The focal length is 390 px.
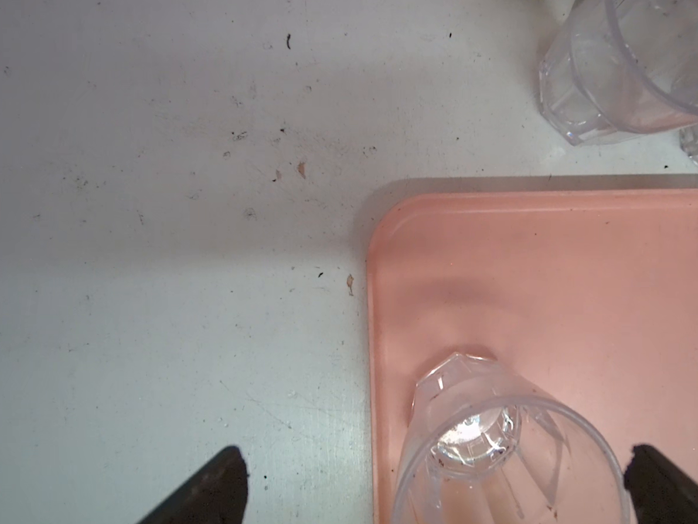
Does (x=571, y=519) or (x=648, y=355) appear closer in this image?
(x=571, y=519)

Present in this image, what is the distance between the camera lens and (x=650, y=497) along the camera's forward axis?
2.81 inches

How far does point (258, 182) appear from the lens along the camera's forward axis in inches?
8.89

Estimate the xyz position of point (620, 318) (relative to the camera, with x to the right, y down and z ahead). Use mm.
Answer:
(159, 32, 204)

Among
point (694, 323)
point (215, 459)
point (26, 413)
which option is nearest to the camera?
point (215, 459)

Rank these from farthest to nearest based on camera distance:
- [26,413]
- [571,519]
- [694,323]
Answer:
1. [26,413]
2. [694,323]
3. [571,519]

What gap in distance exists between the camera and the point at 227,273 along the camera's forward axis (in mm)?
229

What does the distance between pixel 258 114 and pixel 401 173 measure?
0.081 m

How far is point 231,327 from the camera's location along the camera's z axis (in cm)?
23.0

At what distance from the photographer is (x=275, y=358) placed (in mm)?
228

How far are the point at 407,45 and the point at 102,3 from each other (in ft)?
0.511

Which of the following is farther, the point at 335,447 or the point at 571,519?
the point at 335,447

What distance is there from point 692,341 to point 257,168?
269 mm

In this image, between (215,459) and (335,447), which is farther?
(335,447)

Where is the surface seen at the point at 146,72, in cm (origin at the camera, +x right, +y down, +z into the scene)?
(-10.0, -9.2, 23.0)

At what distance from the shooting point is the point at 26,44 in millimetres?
236

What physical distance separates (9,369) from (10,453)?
0.128ft

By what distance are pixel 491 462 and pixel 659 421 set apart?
0.106 m

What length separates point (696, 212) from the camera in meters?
0.197

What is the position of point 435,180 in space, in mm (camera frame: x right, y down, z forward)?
(50, -43, 216)

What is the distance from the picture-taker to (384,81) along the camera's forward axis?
0.711 ft

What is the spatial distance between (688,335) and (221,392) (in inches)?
10.61

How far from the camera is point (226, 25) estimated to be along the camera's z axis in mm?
225
